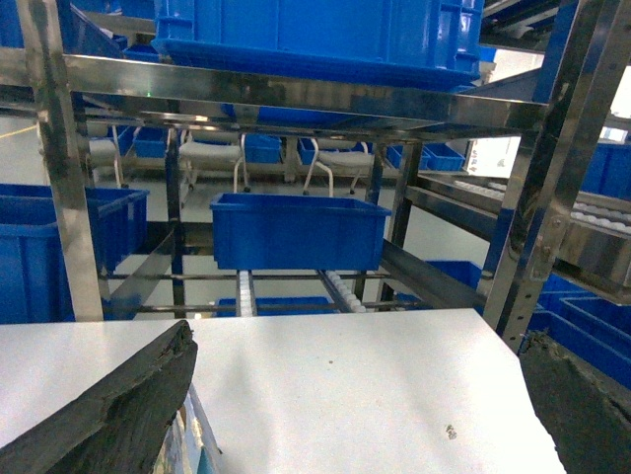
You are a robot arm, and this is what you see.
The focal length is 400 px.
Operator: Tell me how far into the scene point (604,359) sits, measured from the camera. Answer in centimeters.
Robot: 107.8 centimeters
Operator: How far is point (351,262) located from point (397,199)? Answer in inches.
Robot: 14.5 inches
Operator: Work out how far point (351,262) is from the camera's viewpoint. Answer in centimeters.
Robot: 109.2 centimeters
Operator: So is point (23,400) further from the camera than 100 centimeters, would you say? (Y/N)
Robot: N
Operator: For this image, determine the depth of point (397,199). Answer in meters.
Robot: 1.345 meters
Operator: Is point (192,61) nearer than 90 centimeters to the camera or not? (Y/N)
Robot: Y
